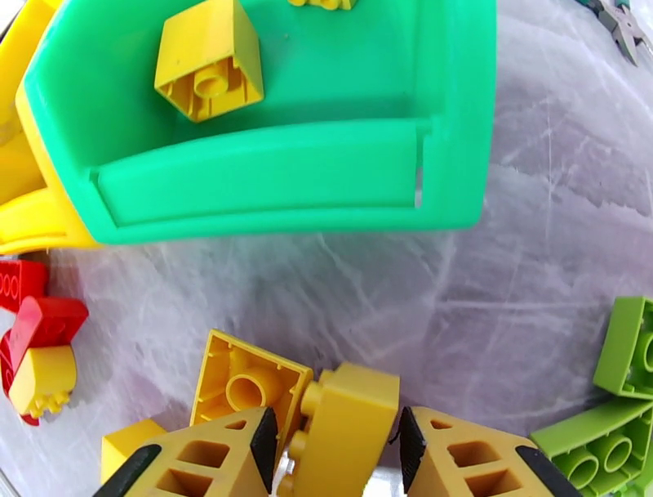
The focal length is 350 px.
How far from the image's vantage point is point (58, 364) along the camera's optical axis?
12.2 centimetres

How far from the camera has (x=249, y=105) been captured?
4.85 inches

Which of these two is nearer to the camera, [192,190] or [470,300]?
[192,190]

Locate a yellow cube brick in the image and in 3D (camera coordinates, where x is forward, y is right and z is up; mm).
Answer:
(207, 56), at (93, -42, 63)

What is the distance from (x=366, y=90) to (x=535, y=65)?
0.243 feet

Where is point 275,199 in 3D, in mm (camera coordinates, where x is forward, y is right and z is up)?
(83, -15, 12)

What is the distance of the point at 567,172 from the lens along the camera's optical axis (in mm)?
101

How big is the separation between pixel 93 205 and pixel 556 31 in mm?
198

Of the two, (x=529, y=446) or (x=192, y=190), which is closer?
(x=529, y=446)

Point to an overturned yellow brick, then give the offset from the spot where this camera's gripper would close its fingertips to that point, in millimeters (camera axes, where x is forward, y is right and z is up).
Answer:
(245, 388), offset (6, -30, 7)

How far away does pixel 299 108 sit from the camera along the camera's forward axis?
11.9 centimetres

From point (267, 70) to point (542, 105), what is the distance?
0.111 metres

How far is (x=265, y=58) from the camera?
125mm

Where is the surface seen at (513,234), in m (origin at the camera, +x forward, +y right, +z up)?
(0.103, 0.059, 0.006)

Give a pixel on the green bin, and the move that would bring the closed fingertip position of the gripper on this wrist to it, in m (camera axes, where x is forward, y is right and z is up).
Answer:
[269, 185], offset (-0.009, -0.018, 0.065)

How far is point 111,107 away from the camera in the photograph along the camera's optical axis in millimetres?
89

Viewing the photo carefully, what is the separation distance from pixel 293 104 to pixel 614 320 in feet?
0.462

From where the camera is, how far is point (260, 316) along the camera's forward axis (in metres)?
0.117

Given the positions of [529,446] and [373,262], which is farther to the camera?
[373,262]

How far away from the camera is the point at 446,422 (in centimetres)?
7.7
